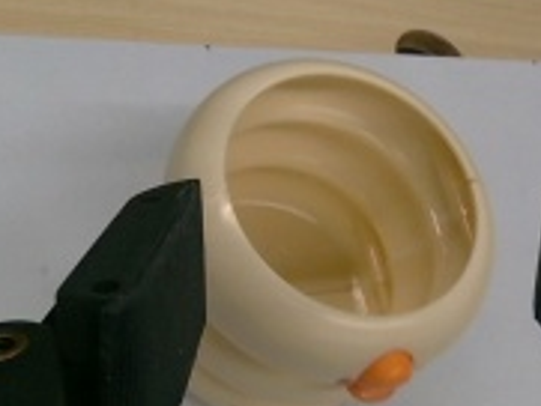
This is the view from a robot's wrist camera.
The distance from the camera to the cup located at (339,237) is 10.5 inches.
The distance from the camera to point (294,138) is 8.8 inches.
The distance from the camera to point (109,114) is 11.2 inches.
